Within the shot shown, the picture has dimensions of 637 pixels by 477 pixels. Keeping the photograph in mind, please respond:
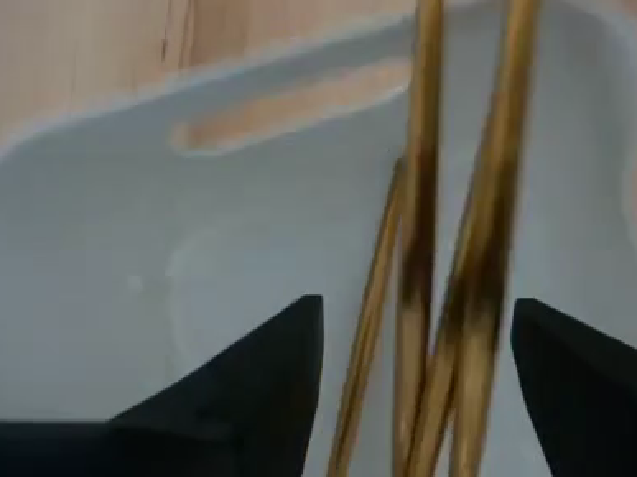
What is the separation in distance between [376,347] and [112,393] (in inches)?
3.40

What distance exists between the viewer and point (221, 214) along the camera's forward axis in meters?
0.181

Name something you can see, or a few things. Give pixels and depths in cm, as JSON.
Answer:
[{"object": "white tray", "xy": [65, 263], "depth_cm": 18.6}]

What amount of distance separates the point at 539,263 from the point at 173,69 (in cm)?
14.1

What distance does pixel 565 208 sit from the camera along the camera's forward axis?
0.168 meters

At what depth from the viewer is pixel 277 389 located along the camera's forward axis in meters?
0.073

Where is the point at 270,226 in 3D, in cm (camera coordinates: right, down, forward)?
(-1.5, -0.4, 17.8)

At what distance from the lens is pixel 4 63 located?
19.9cm

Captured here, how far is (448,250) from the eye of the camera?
0.170 m

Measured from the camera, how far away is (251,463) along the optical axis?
64 millimetres

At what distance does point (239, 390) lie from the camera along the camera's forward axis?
2.67 inches

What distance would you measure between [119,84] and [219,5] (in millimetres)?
45

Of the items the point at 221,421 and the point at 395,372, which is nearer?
the point at 221,421

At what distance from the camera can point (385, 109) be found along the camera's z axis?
0.176 m

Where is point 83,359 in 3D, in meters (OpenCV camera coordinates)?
(-0.076, 0.039, 0.182)

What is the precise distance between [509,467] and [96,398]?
0.133m

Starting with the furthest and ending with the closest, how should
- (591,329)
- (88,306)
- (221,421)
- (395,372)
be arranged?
(88,306) > (395,372) > (591,329) > (221,421)

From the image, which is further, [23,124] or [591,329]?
[23,124]
